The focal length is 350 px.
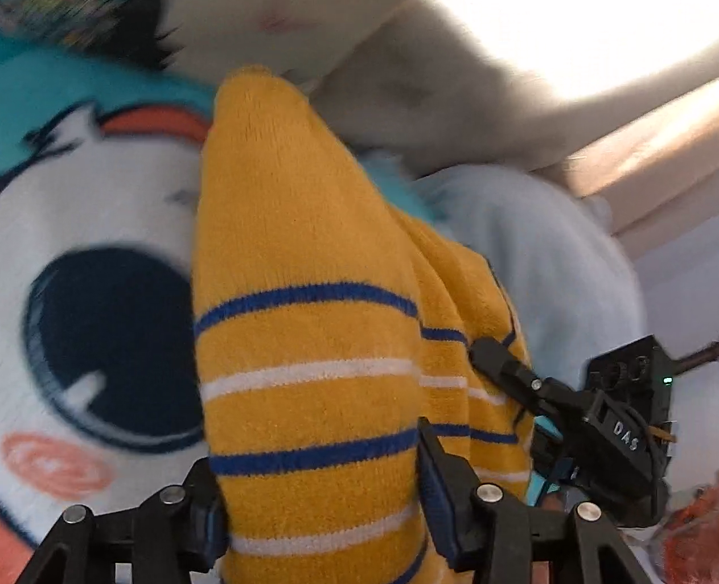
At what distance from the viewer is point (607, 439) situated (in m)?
0.126

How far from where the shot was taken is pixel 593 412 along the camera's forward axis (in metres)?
0.133

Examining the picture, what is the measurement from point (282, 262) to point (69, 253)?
11.2cm

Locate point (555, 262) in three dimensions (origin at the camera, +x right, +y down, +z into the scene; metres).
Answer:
(0.210, -0.037, 0.332)

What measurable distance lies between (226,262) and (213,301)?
0.49 inches

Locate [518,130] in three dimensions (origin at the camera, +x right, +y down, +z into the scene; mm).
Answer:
(187, -192, 346)

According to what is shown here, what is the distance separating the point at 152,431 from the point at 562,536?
5.85 inches

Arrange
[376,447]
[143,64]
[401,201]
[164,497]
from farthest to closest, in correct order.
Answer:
1. [401,201]
2. [143,64]
3. [376,447]
4. [164,497]

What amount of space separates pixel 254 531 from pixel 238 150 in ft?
0.400

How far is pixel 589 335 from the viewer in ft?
1.113

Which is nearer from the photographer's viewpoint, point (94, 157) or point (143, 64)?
point (94, 157)

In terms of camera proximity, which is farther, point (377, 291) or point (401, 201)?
point (401, 201)

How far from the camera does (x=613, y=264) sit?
0.333m

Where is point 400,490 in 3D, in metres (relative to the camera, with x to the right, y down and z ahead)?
(0.013, 0.056, 0.087)

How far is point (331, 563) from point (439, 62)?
373mm

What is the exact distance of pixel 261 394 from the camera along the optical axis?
83 mm

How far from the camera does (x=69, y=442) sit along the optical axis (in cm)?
9.0

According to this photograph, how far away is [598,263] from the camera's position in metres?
0.329

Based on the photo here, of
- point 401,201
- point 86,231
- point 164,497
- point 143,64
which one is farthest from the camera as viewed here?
point 401,201

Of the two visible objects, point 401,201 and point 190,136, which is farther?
point 401,201

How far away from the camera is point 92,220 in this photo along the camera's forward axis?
0.430 feet

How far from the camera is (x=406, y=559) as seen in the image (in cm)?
8.4

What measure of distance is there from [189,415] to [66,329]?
2.67 inches
